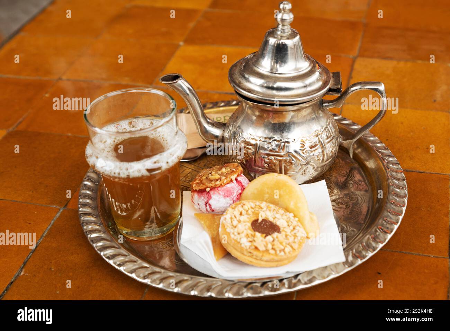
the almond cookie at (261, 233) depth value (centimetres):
56
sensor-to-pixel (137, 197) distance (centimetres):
60
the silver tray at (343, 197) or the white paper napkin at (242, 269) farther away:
silver tray
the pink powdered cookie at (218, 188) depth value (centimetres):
61
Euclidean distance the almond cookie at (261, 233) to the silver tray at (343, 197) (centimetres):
13
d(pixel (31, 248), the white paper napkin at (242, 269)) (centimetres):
20
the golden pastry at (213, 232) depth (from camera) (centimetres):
59
